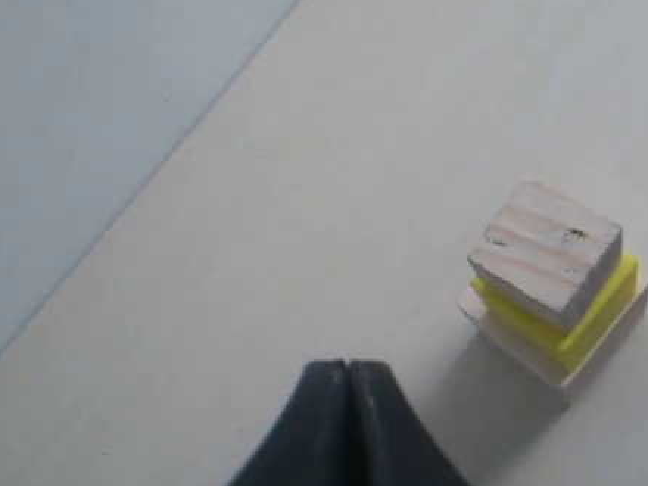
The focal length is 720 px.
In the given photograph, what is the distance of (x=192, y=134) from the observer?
66.3 centimetres

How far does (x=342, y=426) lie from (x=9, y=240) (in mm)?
560

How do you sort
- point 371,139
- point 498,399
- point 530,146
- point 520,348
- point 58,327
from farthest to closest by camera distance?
point 58,327 > point 371,139 > point 530,146 > point 498,399 > point 520,348

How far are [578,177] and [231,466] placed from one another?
332 millimetres

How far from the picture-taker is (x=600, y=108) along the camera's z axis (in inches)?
20.83

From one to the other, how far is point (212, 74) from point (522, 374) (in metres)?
0.365

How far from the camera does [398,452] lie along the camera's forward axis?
87mm

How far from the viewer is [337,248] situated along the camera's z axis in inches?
22.56

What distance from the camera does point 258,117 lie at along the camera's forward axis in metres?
0.641

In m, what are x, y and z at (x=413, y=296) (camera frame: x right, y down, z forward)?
(0.066, 0.040, 0.538)

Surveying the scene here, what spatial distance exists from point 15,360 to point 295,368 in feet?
0.881

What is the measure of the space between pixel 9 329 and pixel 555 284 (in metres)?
0.510

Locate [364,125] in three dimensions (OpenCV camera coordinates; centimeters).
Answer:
(3.4, -9.7, 59.9)

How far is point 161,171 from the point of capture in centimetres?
66.2

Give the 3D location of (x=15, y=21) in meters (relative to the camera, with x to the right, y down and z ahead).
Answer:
(-0.202, -0.146, 0.482)

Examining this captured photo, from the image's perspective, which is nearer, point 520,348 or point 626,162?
point 520,348

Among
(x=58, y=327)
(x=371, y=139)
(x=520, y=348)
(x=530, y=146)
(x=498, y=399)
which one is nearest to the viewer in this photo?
(x=520, y=348)

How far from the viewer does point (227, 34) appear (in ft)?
2.052

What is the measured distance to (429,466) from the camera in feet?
0.278

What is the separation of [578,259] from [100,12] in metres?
0.381

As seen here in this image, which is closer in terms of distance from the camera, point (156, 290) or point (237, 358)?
point (237, 358)

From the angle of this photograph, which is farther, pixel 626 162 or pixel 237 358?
pixel 237 358

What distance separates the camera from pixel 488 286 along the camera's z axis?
37.9 centimetres
